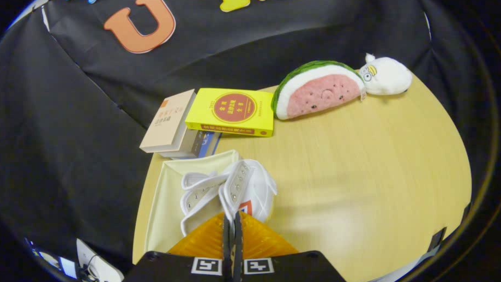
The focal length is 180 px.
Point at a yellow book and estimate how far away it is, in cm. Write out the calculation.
Pixel: (233, 111)
Edges: (191, 107), (273, 114)
Size in pixels = √((273 - 191)² + (114 - 107)²) = 82 px
Physical size ≈ 26.3 cm
Distance = focal length · physical size / size in pixels = 180 · 26.3 / 82 = 57.7 cm
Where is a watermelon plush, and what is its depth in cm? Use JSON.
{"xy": [323, 84], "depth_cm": 42.9}
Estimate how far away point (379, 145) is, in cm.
35.9
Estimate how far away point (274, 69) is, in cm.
70.7
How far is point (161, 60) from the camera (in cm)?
67.0
